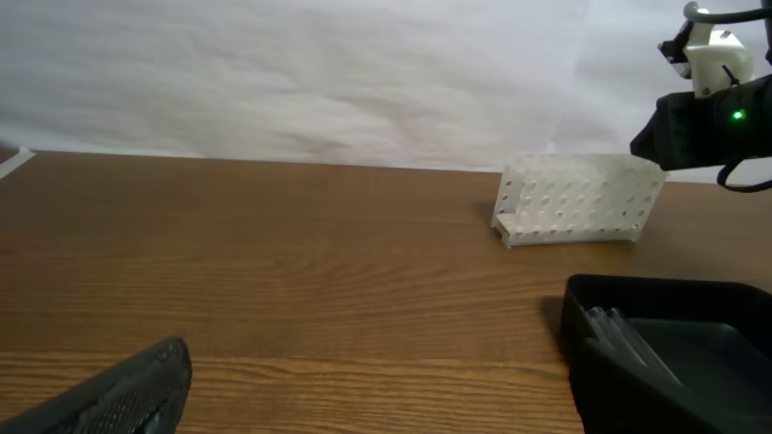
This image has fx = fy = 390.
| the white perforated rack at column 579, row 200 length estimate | 18.4 cm |
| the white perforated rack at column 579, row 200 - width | 10.4 cm |
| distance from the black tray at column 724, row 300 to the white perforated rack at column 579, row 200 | 15.7 cm |
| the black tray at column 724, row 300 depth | 34.7 cm |
